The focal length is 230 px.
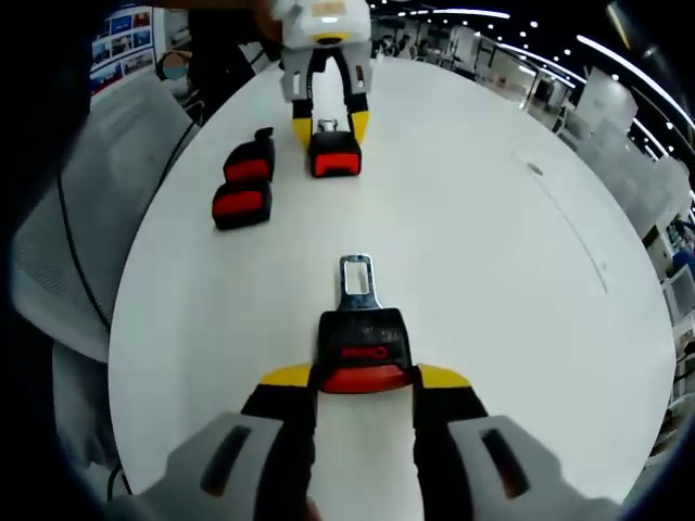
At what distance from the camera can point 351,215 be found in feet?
0.635

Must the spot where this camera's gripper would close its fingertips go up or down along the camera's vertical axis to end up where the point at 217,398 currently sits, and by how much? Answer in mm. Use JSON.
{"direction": "down", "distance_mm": 23}

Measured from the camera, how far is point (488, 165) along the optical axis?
27.1 centimetres

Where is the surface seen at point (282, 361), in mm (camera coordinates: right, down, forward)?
(-44, 59, 127)

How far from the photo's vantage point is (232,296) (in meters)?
0.147

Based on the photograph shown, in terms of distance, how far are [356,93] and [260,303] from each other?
0.735 feet

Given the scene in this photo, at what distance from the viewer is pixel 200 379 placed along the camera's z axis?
11.3cm

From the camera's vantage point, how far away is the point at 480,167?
0.864 feet

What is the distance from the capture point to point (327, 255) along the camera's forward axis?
0.558ft

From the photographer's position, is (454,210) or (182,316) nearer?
(182,316)

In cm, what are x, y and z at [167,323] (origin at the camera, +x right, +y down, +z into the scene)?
(-14.5, 4.5, 12.9)

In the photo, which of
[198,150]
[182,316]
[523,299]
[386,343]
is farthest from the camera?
[198,150]

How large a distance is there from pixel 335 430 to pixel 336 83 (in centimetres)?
69.1

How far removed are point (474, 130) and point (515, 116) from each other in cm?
47.7

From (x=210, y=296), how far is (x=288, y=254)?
0.228ft

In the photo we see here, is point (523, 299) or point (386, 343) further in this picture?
point (523, 299)

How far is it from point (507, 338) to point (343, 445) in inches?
5.38

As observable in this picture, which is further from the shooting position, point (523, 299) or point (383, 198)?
point (383, 198)

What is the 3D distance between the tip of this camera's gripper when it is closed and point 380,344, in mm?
25

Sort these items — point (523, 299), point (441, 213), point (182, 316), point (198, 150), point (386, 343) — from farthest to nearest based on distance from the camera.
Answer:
1. point (198, 150)
2. point (441, 213)
3. point (523, 299)
4. point (182, 316)
5. point (386, 343)

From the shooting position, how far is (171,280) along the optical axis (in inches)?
5.86

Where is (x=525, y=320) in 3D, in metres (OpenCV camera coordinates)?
(0.140, 0.045, 0.147)

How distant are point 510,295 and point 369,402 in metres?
0.140

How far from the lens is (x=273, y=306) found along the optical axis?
0.146 m

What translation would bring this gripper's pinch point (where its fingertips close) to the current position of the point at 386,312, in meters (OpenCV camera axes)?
(0.013, -0.035, 0.003)

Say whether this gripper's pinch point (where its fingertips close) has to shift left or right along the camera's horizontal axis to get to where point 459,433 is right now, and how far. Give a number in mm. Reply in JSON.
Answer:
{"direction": "right", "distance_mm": 28}

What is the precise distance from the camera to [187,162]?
247mm
